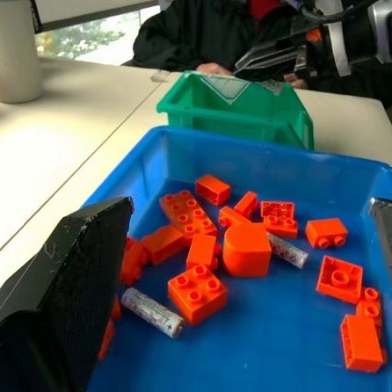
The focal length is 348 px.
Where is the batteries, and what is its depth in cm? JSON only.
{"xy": [152, 312], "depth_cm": 22.2}
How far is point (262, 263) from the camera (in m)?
0.258
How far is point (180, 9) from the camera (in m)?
0.910
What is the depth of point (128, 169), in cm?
28.4
